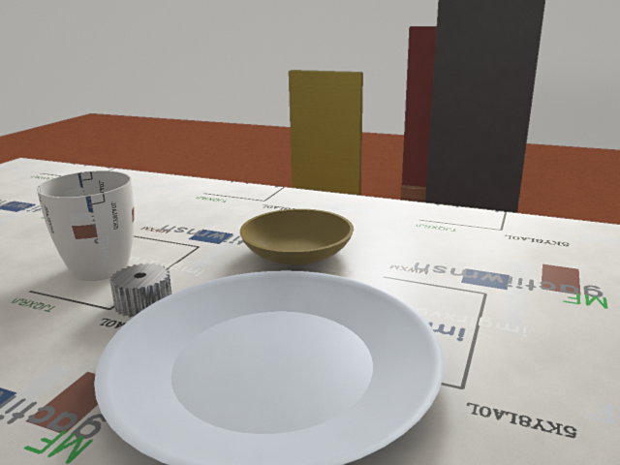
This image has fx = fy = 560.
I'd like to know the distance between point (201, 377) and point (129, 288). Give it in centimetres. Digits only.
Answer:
9.5
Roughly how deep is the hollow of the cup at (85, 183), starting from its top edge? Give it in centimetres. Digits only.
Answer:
7.0
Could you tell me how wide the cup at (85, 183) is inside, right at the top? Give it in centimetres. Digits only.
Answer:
6.5
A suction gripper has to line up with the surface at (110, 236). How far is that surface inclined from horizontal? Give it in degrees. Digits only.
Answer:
81
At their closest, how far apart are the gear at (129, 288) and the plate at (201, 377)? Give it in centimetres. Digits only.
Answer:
0.7
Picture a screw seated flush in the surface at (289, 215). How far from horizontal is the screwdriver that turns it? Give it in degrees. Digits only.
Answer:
29
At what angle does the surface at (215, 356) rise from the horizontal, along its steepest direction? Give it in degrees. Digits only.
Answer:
0
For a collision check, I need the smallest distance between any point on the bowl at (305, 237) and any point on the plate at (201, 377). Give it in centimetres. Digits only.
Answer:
1.5
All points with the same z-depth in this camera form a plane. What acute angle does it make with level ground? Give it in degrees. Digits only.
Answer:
67
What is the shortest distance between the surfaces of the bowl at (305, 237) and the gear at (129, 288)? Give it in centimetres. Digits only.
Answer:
6.7
